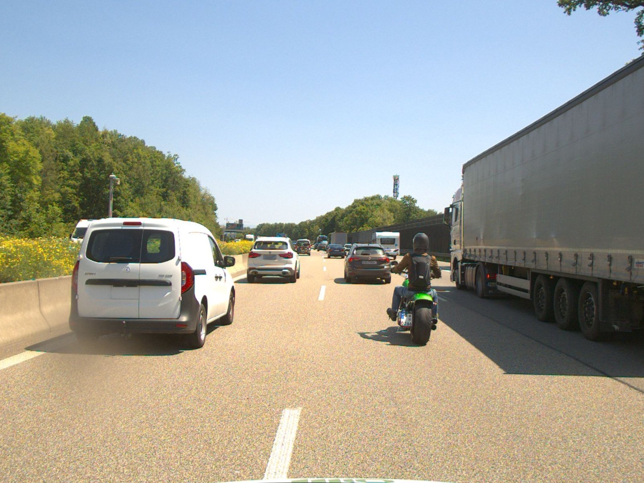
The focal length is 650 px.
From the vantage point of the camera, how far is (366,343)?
10.1 meters

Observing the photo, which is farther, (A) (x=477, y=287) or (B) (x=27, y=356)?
(A) (x=477, y=287)

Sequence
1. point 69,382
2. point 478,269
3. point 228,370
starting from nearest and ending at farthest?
point 69,382, point 228,370, point 478,269

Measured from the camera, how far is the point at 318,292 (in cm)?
2009

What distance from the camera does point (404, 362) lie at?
28.3ft

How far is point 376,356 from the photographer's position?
9113mm

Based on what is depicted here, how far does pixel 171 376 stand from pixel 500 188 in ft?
38.6

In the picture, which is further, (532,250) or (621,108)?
(532,250)

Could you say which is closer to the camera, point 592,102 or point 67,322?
point 67,322

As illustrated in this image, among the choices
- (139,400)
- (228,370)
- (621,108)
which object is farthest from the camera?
(621,108)

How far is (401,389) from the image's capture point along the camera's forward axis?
22.7 feet

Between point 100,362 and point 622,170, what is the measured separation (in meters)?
7.79

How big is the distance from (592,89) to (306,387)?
23.7 feet

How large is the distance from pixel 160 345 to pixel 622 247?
667cm

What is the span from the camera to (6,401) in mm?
6245

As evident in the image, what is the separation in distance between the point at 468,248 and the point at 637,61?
11884mm

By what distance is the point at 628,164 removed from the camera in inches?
373

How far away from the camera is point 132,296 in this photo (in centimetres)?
793

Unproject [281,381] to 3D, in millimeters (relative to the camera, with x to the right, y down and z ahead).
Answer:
(-456, 1489, 7248)

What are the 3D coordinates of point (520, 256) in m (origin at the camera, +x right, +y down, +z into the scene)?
(4.48, 0.31, 14.76)

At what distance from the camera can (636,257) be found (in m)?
9.17

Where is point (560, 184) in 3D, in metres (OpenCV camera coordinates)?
(4.56, -1.03, 12.54)

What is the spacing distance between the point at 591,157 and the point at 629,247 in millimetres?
2098
